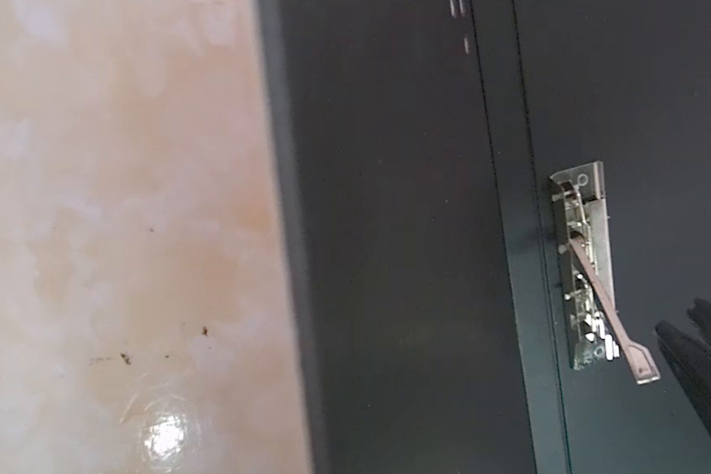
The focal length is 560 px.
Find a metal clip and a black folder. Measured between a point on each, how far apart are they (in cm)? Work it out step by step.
Metal clip: pixel (598, 341), depth ≈ 28.9 cm
Black folder: pixel (680, 40), depth ≈ 26.9 cm
Gap across the image ≈ 14.3 cm
Depth gap = 28.9 − 26.9 = 2.0 cm
Straight-line distance = √(gap across the image² + depth gap²) = √(14.3² + 2.0²) = 14.4 cm
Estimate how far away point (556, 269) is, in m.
0.276
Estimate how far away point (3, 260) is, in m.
0.220
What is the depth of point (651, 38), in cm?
26.5
